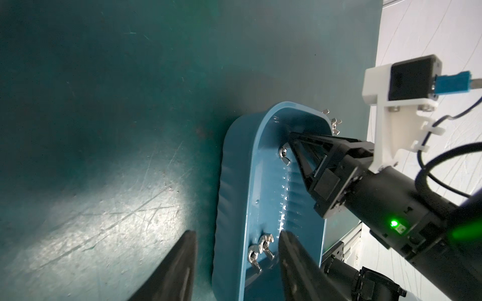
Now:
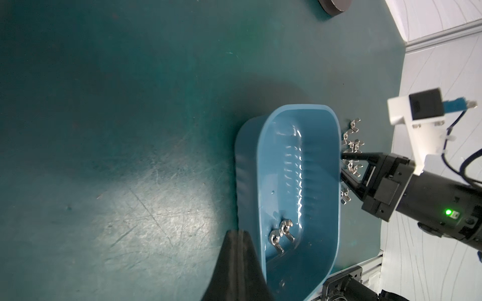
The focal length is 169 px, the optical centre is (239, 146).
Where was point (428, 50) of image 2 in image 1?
[406, 1]
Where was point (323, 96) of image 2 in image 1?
[291, 75]
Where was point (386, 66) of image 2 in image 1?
[363, 25]
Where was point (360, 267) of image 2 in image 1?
[341, 242]
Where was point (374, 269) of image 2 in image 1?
[354, 237]
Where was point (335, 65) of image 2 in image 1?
[303, 32]
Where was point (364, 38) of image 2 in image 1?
out of view
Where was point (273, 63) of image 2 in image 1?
[212, 40]
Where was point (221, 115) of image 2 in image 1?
[135, 134]
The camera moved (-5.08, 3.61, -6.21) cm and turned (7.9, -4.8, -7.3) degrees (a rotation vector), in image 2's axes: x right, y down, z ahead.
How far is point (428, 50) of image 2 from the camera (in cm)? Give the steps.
In image 1: (406, 1)
Lens distortion: small, but non-square pixels can throw off triangulation
Depth by eye ≈ 59.8 cm
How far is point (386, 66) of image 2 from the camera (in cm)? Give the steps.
In image 1: (363, 25)
Lens distortion: small, but non-square pixels can throw off triangulation
Depth by eye ≈ 51.8 cm
